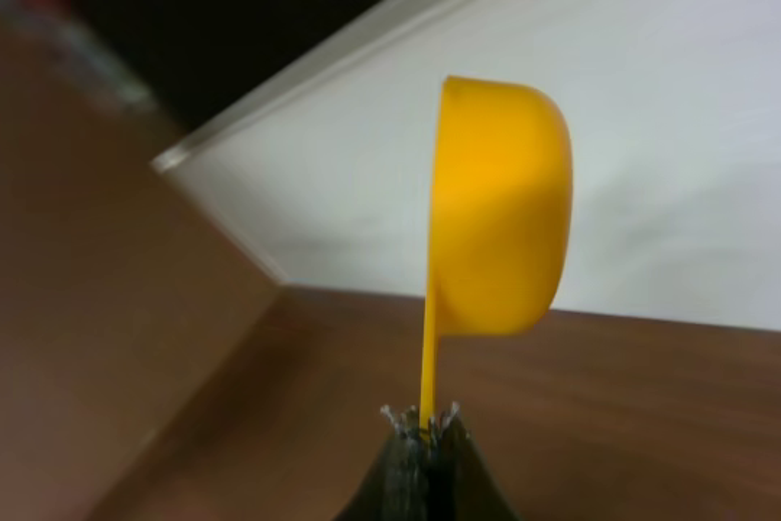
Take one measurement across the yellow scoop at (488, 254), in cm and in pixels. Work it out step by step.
True span ~ 3.4 cm
Opposite edges: (428, 251), (562, 259)
Apparent span = sqrt((562 - 428)**2 + (259 - 251)**2) = 134 px
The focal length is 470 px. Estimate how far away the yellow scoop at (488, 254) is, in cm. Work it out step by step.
Depth = focal length * true span / apparent span = 470 * 3.4 / 134 = 11.9 cm
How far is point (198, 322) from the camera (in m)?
1.013
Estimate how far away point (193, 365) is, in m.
1.002
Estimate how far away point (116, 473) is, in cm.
90.7
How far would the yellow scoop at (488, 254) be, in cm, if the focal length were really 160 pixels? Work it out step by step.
Depth = focal length * true span / apparent span = 160 * 3.4 / 134 = 4.1 cm
